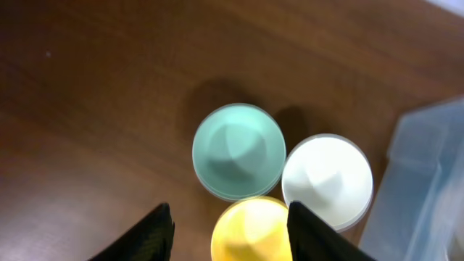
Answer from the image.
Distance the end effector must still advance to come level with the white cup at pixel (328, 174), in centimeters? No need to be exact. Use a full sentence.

Depth-wise, along the approach, the white cup at pixel (328, 174) lies in front of the fingers by 21 cm.

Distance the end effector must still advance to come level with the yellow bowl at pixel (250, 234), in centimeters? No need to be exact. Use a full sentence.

Depth-wise, along the approach, the yellow bowl at pixel (250, 234) lies in front of the fingers by 17 cm.

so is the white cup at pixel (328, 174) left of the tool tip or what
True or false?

False.

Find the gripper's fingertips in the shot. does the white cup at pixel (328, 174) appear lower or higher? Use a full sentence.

In the shot, the white cup at pixel (328, 174) appears higher than the gripper's fingertips.

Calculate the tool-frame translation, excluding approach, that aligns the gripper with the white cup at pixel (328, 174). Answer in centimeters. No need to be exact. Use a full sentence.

To line the gripper up with the white cup at pixel (328, 174) in its own frame, it should move 14 cm right and 14 cm down.

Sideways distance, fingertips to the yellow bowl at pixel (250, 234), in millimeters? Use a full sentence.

Measured left/right from the fingertips, the yellow bowl at pixel (250, 234) sits 26 mm right.

